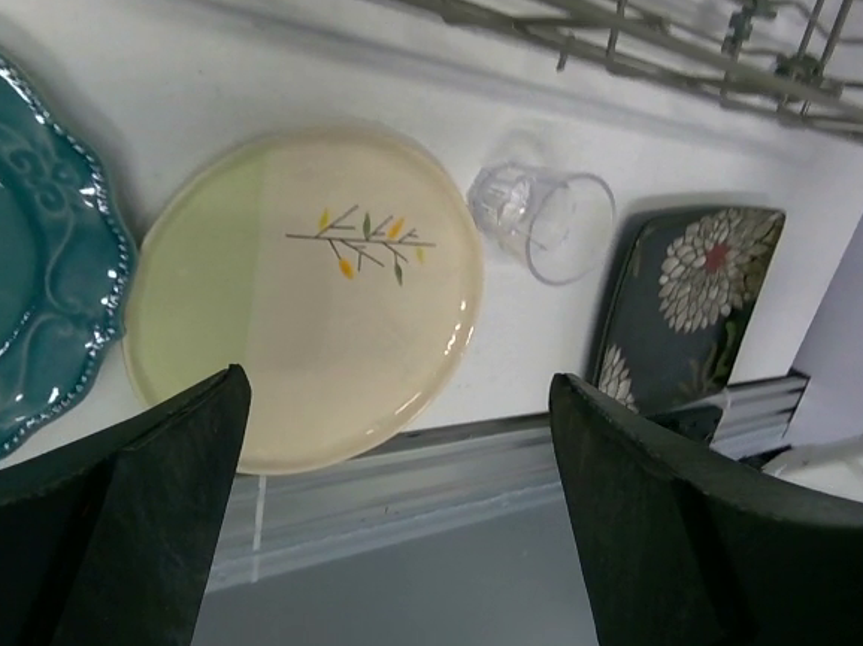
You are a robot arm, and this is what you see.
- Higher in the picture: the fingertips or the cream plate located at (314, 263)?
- In the picture, the cream plate located at (314, 263) appears higher than the fingertips.
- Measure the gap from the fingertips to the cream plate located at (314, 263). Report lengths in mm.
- About 184 millimetres from the cream plate located at (314, 263).
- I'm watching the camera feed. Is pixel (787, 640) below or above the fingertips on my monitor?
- In the photo, pixel (787, 640) is below the fingertips.
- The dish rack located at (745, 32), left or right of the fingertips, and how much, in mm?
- Should be 221 millimetres right.
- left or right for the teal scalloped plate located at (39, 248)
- My answer: left.
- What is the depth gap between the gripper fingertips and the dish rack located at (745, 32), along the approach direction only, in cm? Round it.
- About 32 centimetres, forward only.
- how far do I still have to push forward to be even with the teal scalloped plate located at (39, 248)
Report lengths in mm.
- Something like 96 millimetres.
